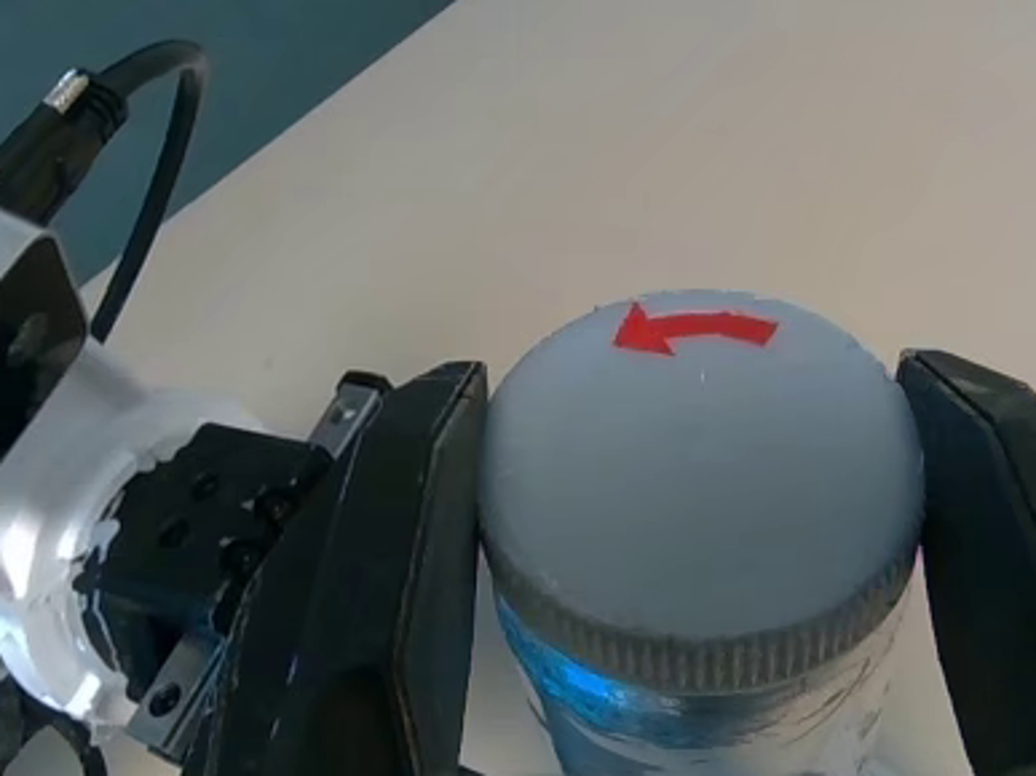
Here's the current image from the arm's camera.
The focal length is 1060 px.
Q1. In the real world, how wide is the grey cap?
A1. I'd estimate 0.048 meters.

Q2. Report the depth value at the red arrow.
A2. Close to 0.129 meters.

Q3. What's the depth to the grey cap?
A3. Approximately 0.112 meters.

